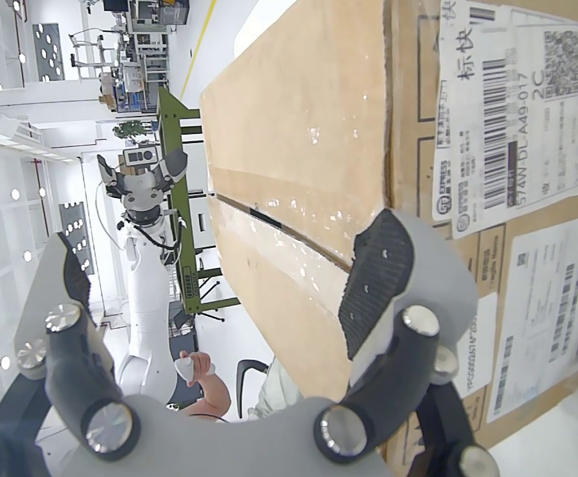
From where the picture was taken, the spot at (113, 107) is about 16 feet away.
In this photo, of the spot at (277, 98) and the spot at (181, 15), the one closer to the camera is the spot at (277, 98).
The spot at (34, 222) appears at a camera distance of 19 feet.
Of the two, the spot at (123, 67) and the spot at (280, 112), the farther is the spot at (123, 67).
